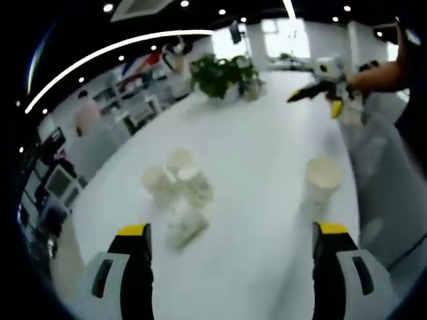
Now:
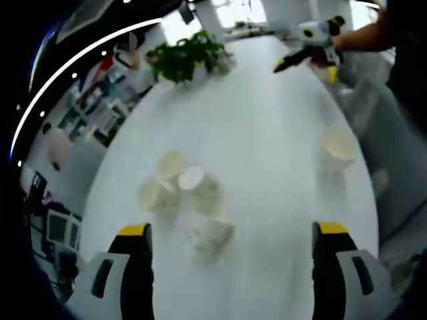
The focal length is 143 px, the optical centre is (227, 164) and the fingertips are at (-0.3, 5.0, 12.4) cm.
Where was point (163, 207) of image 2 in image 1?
[159, 189]
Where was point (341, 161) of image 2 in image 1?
[320, 189]
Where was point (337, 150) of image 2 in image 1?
[319, 178]
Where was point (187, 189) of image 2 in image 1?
[182, 179]
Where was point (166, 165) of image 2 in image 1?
[174, 157]
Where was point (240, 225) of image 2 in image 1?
[215, 224]
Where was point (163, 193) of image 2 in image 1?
[163, 178]
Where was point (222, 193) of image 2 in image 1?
[212, 193]
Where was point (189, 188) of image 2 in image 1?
[183, 179]
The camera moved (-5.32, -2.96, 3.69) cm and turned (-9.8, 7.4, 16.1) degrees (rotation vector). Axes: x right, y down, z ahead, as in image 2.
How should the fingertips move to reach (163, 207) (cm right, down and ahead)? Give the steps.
In image 1: (159, 189)
Lens distortion: small
With the camera's turn undone = (159, 189) rotated by (9.8, -7.4, -16.1) degrees = (144, 187)
Parallax in y = 187 - 207 = -20 px
Pixels from centre = 187 - 164 = 23 px
Depth = (focal length × move down - pixels from centre × move ahead) / parallax = (143 × (-2.96) - 23 × 3.69) / (-20) = (-423.28 - 84.87) / (-20) = -508.15 / (-20) = 25.4 cm
Right of the camera ≈ -12.7 cm
Down from the camera ≈ 8.6 cm
From the fingertips = (right, down, depth) - fingertips = (-12.7, 8.6, 25.4) - (-0.3, 5.0, 12.4) = (-12.4, 3.6, 13.0) cm
Between the fingers? no
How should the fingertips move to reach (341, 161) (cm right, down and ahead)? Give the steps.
In image 1: (320, 189)
Lens distortion: too large to triangulate
Depth by eye ≈ 16.2 cm
Right of the camera ≈ 17.0 cm
Down from the camera ≈ -0.4 cm
From the fingertips = (right, down, depth) - fingertips = (17.0, -0.4, 16.2) - (-0.3, 5.0, 12.4) = (17.3, -5.4, 3.8) cm
Between the fingers? no
